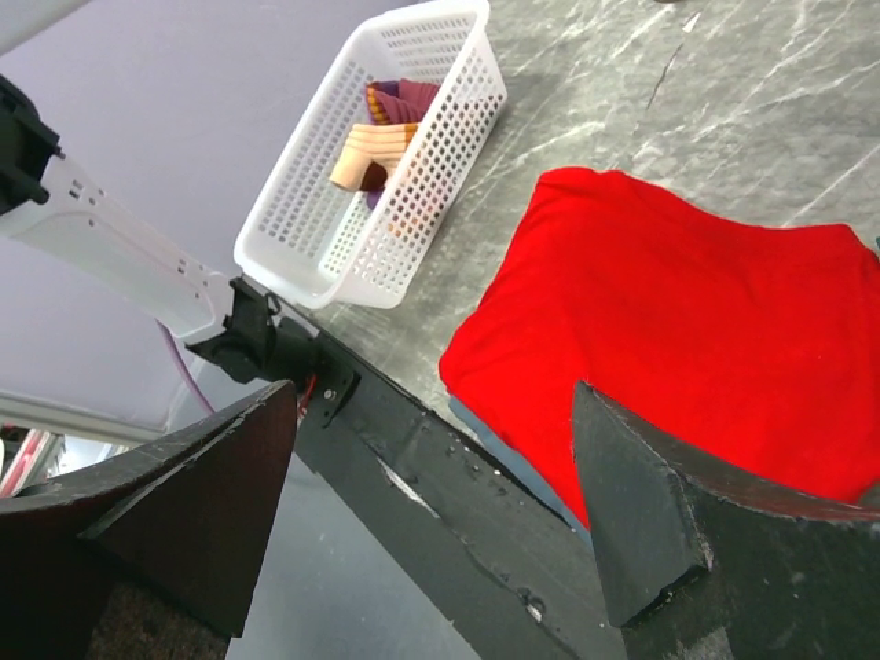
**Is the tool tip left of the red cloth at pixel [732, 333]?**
yep

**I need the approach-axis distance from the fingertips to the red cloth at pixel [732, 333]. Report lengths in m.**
0.123 meters

